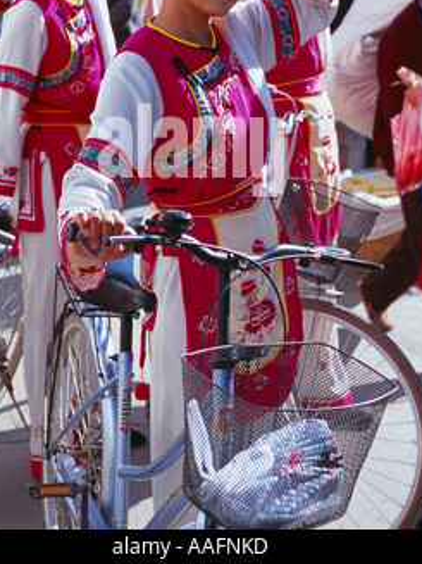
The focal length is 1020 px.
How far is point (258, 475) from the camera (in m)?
1.67
